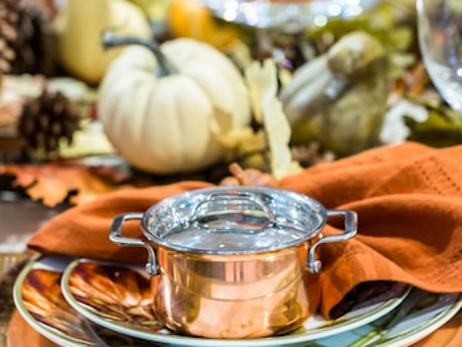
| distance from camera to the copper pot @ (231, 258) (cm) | 105 |
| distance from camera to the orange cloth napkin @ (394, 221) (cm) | 119 |
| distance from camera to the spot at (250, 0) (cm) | 177 |
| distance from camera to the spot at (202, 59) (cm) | 146 |
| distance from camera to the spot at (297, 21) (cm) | 174 |
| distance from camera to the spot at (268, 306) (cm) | 107 |
